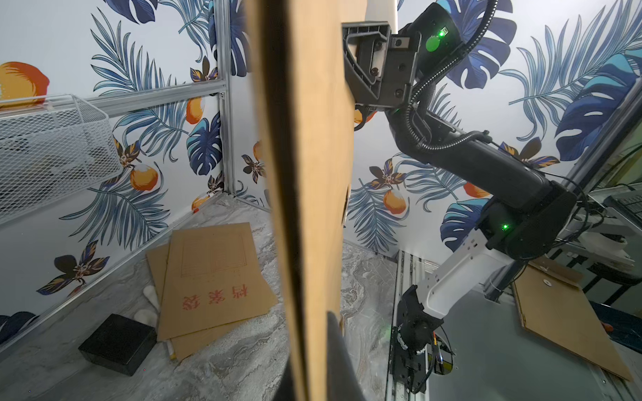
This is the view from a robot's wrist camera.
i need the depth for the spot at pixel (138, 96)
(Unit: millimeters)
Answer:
approximately 557 millimeters
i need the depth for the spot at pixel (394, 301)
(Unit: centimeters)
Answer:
approximately 70.1 centimeters
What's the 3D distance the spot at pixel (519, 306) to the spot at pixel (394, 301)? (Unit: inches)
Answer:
approximately 15.8 inches
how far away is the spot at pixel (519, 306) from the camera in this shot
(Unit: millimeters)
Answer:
approximately 742 millimeters
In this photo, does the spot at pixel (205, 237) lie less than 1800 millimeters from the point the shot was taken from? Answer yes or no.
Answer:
yes
